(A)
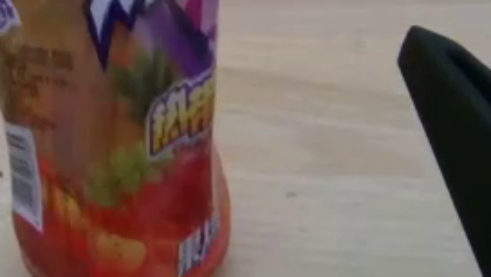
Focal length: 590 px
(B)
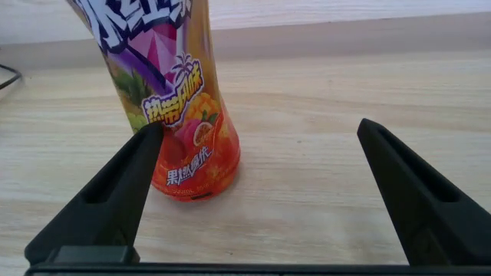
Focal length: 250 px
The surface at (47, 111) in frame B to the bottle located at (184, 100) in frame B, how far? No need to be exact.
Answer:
262mm.
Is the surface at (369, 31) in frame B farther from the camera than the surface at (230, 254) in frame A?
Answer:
Yep.
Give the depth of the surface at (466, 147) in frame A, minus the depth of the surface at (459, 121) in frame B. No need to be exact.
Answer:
-99mm.
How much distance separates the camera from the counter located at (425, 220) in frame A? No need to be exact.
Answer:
224mm.
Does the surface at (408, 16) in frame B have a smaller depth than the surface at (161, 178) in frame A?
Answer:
Nope.
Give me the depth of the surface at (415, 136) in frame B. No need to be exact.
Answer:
202mm.
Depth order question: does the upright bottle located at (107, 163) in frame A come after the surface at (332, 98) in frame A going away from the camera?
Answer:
Nope.
